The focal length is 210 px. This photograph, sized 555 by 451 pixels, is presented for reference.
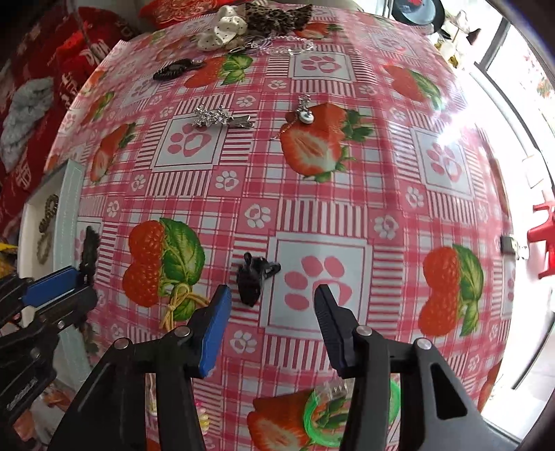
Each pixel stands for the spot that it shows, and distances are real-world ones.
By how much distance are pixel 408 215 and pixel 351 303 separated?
8.2 centimetres

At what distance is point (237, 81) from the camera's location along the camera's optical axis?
192 millimetres

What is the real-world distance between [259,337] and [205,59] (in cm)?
34.0

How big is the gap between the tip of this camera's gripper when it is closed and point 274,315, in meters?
0.021

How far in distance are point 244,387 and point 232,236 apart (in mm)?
117

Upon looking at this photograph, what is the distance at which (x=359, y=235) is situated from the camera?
0.476 ft

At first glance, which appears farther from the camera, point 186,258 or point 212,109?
point 212,109

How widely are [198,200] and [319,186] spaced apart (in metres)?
0.097

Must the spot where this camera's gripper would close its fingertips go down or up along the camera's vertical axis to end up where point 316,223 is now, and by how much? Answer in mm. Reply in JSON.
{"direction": "up", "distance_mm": 46}

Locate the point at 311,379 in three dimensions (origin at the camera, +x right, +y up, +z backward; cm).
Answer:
(2.9, -10.3, -12.8)

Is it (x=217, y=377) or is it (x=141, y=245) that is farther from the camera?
(x=141, y=245)

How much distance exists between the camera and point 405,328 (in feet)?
0.416

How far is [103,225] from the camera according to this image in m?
0.174

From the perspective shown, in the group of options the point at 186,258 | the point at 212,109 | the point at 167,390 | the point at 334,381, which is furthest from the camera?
the point at 212,109

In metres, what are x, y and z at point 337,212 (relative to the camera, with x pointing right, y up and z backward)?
(0.048, 0.018, -0.149)

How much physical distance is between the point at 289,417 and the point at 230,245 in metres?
0.145

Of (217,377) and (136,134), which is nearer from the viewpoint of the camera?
(217,377)

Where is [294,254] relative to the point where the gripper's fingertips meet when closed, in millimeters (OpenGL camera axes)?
(15, 24, -18)

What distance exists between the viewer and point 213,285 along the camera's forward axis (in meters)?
0.150

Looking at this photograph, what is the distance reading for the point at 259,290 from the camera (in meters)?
0.140

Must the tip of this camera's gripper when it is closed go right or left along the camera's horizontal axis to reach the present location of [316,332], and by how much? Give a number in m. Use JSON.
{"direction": "right", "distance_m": 0.030}

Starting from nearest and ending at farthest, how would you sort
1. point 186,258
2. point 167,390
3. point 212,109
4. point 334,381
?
point 167,390
point 334,381
point 186,258
point 212,109

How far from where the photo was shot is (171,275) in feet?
0.509

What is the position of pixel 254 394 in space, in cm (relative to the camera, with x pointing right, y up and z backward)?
(-1.3, -11.9, -13.0)

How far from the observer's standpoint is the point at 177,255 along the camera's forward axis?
0.158 metres

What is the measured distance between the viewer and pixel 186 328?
0.075 m

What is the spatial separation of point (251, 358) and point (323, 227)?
0.357 feet
